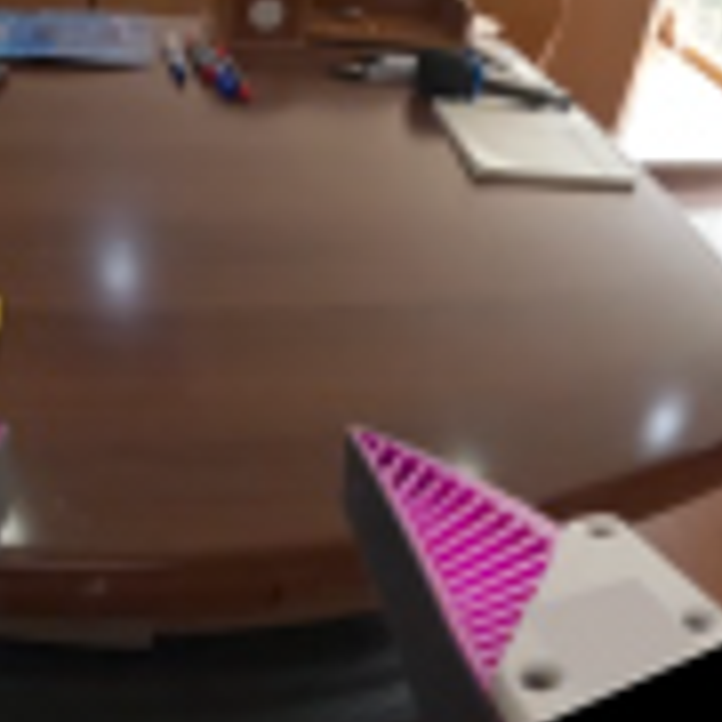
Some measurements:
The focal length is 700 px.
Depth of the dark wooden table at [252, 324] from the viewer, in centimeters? 55.5 centimeters
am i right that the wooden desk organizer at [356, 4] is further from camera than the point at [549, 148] Yes
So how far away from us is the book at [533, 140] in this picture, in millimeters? 897 millimeters
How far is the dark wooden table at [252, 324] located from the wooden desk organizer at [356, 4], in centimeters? 73.8 centimeters
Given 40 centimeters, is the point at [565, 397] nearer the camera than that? No
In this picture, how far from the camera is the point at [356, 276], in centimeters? 62.7 centimeters
